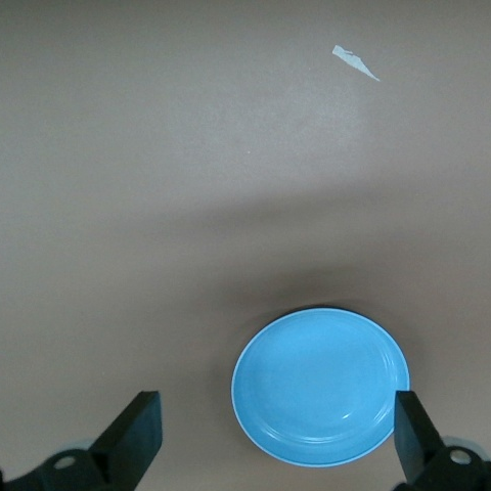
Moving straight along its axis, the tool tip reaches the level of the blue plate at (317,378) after 11in.
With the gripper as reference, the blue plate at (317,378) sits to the right.
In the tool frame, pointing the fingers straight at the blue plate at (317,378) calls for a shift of 1in right and 4in down.
